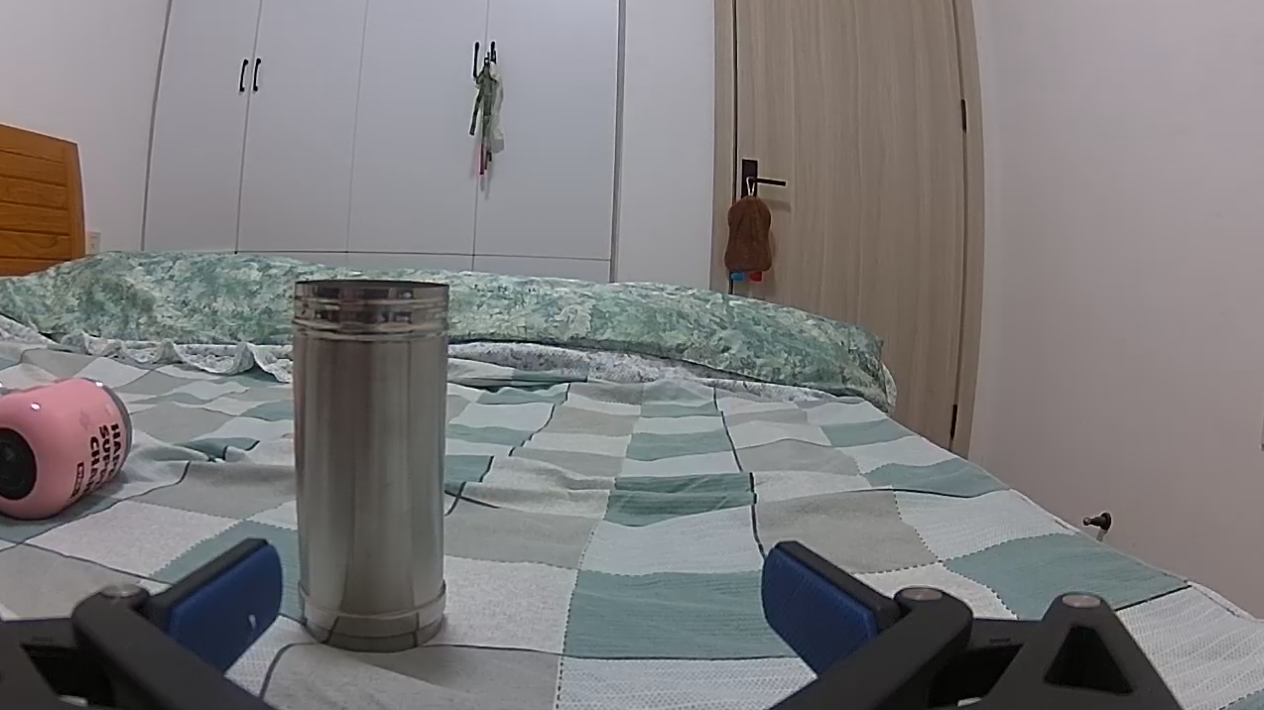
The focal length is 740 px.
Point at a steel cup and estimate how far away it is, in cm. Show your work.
Location: (370, 465)
Edge pixels: (295, 464), (444, 466)
Span in pixels = √((444 − 295)² + (466 − 464)²) = 149 px
Actual span ≈ 6.0 cm
Depth = focal length × actual span ÷ span in pixels = 740 × 6.0 ÷ 149 = 29.8 cm
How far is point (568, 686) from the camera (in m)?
0.252
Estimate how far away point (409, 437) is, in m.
0.281
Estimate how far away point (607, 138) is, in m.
2.233
